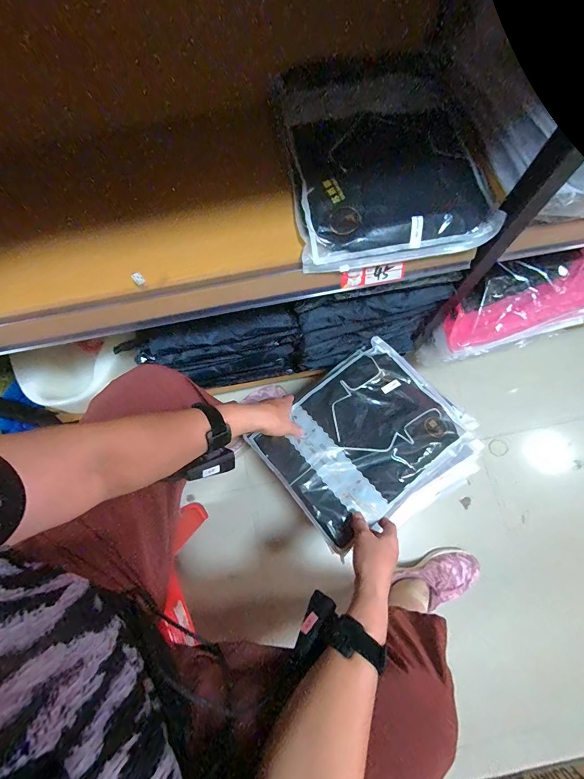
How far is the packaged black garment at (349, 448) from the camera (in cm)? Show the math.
Edges: (299, 506), (441, 393)
Physical span ≈ 33.1 cm
Apparent span = √((441 − 299)² + (506 − 393)²) = 181 px
Focal length ≈ 330 px
Depth = focal length × physical span ÷ apparent span = 330 × 33.1 ÷ 181 = 60.3 cm
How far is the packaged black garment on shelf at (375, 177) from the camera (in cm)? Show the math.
Edges: (369, 58), (405, 261)
Physical span ≈ 26.0 cm
Apparent span = √((405 − 369)² + (261 − 58)²) = 206 px
Depth = focal length × physical span ÷ apparent span = 330 × 26.0 ÷ 206 = 41.7 cm
